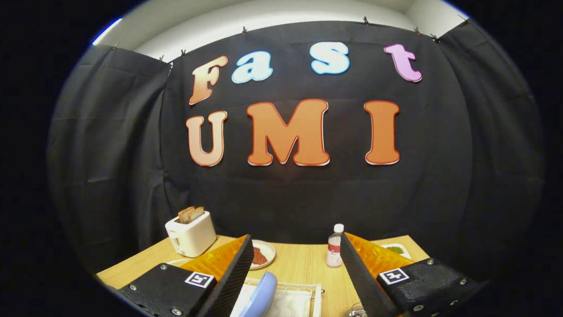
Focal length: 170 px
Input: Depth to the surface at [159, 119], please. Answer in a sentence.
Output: The surface at [159, 119] sits about 32.2 inches away.
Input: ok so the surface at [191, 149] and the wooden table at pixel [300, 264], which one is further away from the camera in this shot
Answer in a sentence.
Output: The surface at [191, 149] lies farther out.
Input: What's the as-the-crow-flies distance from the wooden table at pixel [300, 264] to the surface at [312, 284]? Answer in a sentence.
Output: It comes to 4.5 inches.
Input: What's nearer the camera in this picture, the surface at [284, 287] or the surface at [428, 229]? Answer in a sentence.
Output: The surface at [284, 287] is the nearer one.
